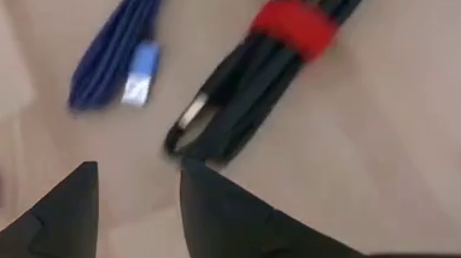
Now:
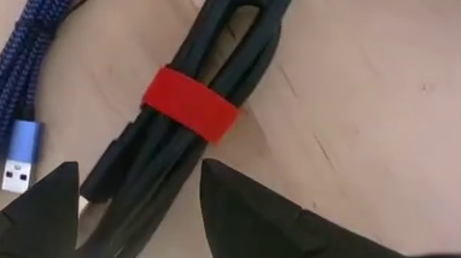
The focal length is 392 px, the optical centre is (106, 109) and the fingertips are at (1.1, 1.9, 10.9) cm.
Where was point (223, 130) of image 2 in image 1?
[322, 49]
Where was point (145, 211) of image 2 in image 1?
[245, 119]
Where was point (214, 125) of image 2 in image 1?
[313, 45]
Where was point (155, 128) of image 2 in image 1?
[260, 49]
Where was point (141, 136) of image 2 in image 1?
[249, 56]
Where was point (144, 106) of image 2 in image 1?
[253, 29]
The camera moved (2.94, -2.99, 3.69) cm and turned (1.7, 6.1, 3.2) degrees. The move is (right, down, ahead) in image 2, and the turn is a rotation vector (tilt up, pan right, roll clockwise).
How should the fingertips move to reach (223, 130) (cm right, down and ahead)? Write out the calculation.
Match in image 1: (322, 49)
Lens distortion: small
Without the rotation = (322, 49) rotated by (-1.7, -6.1, -3.2) degrees = (267, 53)
Disparity in y = 53 - 130 = -77 px
Pixels from centre = 53 - 109 = -56 px
Depth = (focal length · move down - pixels from centre · move ahead) / disparity = (392 · (-2.99) - (-56) · 3.69) / (-77) = (-1172.08 - (-206.64)) / (-77) = -965.44 / (-77) = 12.5 cm
Right of the camera = (x - centre x) · depth / focal length = (223 - 106) · 12.5 / 392 = 3.7 cm
Down from the camera = (y - centre y) · depth / focal length = (130 - 109) · 12.5 / 392 = 0.7 cm
Offset = (right, down, depth) - fingertips = (3.7, 0.7, 12.5) - (1.1, 1.9, 10.9) = (2.6, -1.2, 1.6) cm
Between the fingers? no
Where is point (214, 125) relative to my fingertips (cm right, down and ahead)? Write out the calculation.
Match in image 1: (313, 45)
Lens distortion: small
Without the rotation = (313, 45) rotated by (-1.7, -6.1, -3.2) degrees = (258, 50)
Disparity in y = 50 - 125 = -75 px
Pixels from centre = 50 - 109 = -59 px
Depth = (focal length · move down - pixels from centre · move ahead) / disparity = (392 · (-2.99) - (-59) · 3.69) / (-75) = (-1172.08 - (-217.71)) / (-75) = -954.37 / (-75) = 12.7 cm
Right of the camera = (x - centre x) · depth / focal length = (214 - 106) · 12.7 / 392 = 3.5 cm
Down from the camera = (y - centre y) · depth / focal length = (125 - 109) · 12.7 / 392 = 0.5 cm
Offset = (right, down, depth) - fingertips = (3.5, 0.5, 12.7) - (1.1, 1.9, 10.9) = (2.4, -1.4, 1.8) cm
Between the fingers? no
